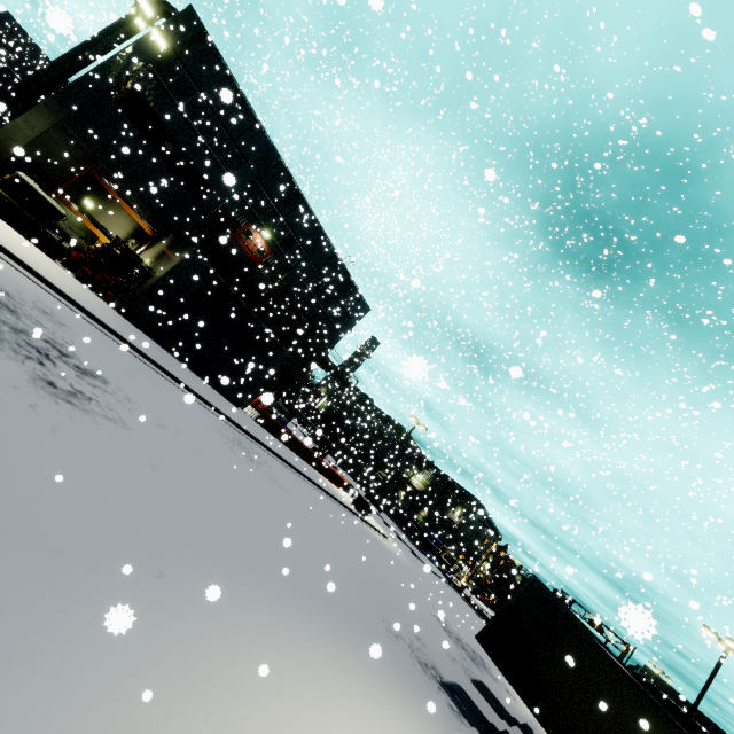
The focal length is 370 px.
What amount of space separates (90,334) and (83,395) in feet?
17.9

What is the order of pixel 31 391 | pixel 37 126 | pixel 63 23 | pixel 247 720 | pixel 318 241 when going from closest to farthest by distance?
pixel 63 23 → pixel 247 720 → pixel 31 391 → pixel 37 126 → pixel 318 241

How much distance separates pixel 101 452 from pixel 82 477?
120 cm

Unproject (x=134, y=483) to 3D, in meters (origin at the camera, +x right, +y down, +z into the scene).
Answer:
(-4.41, 2.21, 6.98)

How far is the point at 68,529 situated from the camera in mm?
4754

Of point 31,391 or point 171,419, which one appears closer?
point 31,391

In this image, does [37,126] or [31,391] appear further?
[37,126]

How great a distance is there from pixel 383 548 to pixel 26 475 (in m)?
25.8

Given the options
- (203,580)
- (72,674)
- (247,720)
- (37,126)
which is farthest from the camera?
(37,126)

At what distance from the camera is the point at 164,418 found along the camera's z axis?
11547mm

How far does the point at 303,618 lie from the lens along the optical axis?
7957 mm

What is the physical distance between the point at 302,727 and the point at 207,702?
5.82 feet

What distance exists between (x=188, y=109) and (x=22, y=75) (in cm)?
6720

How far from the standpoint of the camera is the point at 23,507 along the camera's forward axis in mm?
4484

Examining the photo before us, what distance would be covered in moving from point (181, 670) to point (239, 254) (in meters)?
24.9

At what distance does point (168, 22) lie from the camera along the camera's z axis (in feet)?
68.8

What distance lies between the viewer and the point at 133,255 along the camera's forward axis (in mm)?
19281

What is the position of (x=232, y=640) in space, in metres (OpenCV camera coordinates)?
(-2.03, 4.13, 5.54)

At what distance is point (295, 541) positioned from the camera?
11.9 m

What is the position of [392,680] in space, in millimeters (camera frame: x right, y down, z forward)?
(637, 7746, 9062)

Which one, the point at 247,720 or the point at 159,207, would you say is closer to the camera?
the point at 247,720

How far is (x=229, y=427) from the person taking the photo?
731 inches

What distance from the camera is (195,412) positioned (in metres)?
15.4
